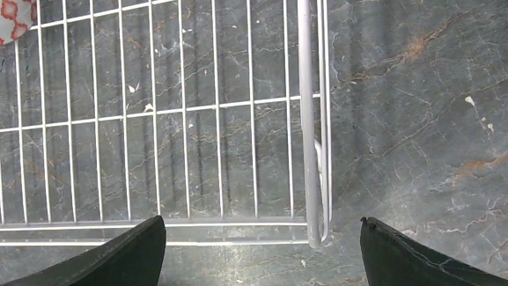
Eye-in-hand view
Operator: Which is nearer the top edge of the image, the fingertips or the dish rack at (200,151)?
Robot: The dish rack at (200,151) is nearer the top of the image than the fingertips.
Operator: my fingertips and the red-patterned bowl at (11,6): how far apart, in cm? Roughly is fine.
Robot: Estimated at 29 centimetres.
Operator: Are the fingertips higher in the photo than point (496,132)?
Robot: No.
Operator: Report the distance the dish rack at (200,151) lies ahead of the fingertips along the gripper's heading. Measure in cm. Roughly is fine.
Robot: Approx. 14 centimetres.
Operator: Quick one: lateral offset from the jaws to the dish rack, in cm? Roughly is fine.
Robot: 6 centimetres to the left.
